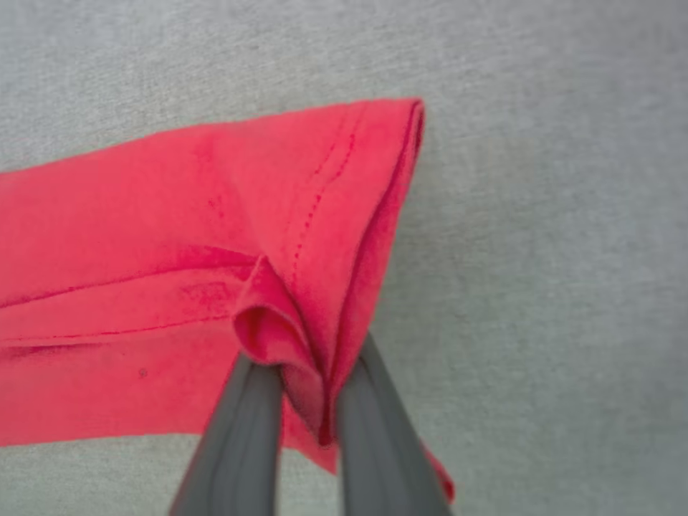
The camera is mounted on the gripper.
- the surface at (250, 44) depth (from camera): 154 mm
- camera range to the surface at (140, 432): 160 mm
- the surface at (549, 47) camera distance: 141 mm
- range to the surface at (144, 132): 157 mm
